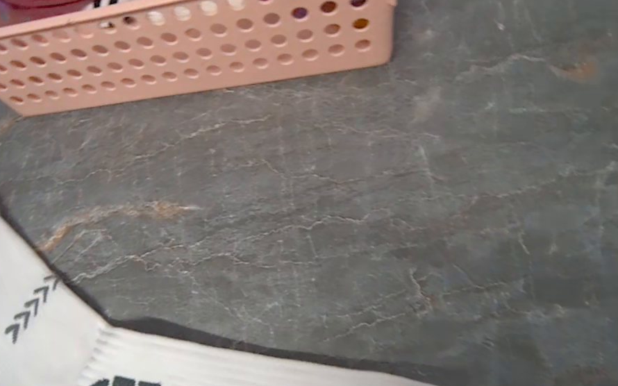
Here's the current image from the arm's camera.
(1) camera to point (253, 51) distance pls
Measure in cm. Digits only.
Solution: 27.1
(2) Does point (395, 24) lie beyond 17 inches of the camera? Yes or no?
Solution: No
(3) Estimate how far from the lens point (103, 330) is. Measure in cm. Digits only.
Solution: 25.3
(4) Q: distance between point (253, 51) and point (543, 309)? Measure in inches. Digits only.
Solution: 7.6
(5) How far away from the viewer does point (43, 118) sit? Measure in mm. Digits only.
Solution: 333
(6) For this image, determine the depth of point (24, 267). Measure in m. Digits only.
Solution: 0.278
